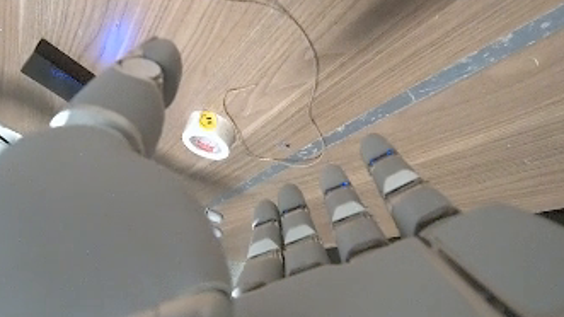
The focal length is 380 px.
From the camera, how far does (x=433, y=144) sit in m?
0.441

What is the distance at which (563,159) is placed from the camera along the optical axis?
414mm

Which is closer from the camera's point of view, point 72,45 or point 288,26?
point 288,26

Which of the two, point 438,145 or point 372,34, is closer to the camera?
point 372,34

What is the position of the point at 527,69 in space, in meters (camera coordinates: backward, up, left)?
(-0.333, 0.067, -0.202)

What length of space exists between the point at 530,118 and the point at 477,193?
14.8cm

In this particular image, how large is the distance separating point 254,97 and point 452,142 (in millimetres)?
224

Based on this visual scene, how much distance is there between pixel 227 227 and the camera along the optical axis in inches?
33.36

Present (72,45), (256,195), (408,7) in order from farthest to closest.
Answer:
1. (256,195)
2. (72,45)
3. (408,7)

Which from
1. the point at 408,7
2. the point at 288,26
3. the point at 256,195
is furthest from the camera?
the point at 256,195

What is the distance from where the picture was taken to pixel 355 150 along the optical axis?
486mm

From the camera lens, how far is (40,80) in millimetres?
475

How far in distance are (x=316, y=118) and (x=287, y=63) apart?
0.275ft

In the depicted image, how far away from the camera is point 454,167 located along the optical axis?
0.468 metres

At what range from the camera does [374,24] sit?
328mm

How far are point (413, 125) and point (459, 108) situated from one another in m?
0.049

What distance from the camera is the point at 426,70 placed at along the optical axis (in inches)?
14.05

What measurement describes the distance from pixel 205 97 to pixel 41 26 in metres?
0.197

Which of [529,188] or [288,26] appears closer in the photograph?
[288,26]

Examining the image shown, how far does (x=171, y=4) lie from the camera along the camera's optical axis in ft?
1.161

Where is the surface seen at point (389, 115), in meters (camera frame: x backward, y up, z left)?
(-0.416, 0.042, -0.113)

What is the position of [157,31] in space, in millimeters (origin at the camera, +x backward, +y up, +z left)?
(-387, 119, 129)

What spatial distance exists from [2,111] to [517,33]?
730mm
